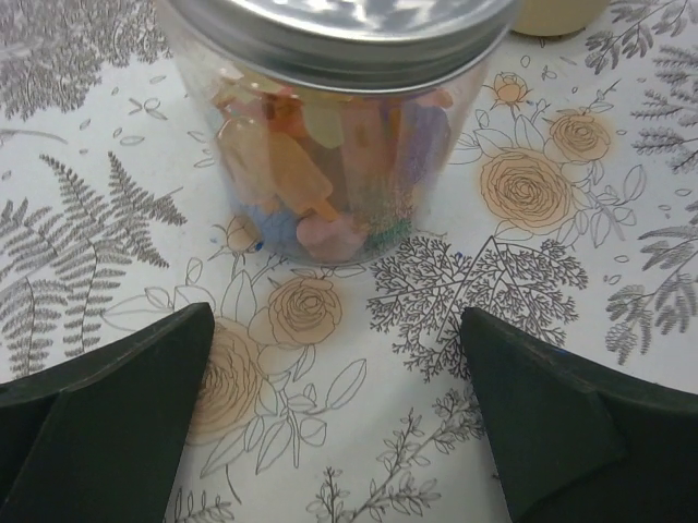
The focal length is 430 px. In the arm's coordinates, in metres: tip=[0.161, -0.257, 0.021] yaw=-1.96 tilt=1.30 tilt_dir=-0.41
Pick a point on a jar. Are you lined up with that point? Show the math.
Jar: at (335, 102)
Going straight down, the gripper lands at: (335, 321)
Offset right in the image ≈ -0.006 m
Offset up in the image ≈ 0.021 m
Image right, in the arm's axes = (cos(yaw), sin(yaw)) = (cos(-1.96), sin(-1.96)) = (-0.379, -0.925)
Image up, in the arm's axes = (-sin(yaw), cos(yaw)) = (0.925, -0.379)
Move = offset right × image right + offset up × image up = -0.006 × (-0.379, -0.925) + 0.021 × (0.925, -0.379) = (0.022, -0.002) m
Target = tip + move = (0.161, -0.257) + (0.022, -0.002) = (0.183, -0.259) m
Distance to move = √(0.022² + (-0.002)²) = 0.022 m
Lined up (within 0.02 m)? 0.022 ≥ 0.02, so no
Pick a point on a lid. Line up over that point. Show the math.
Lid: at (357, 46)
Going straight down, the gripper lands at: (335, 321)
Offset right in the image ≈ -0.003 m
Offset up in the image ≈ 0.021 m
Image right, in the arm's axes = (cos(yaw), sin(yaw)) = (cos(-1.96), sin(-1.96)) = (-0.379, -0.925)
Image up, in the arm's axes = (-sin(yaw), cos(yaw)) = (0.925, -0.379)
Move = offset right × image right + offset up × image up = -0.003 × (-0.379, -0.925) + 0.021 × (0.925, -0.379) = (0.021, -0.005) m
Target = tip + move = (0.161, -0.257) + (0.021, -0.005) = (0.182, -0.262) m
Distance to move = √(0.021² + (-0.005)²) = 0.022 m
Lined up before moving (within 0.02 m)? 0.022 ≥ 0.02, so no
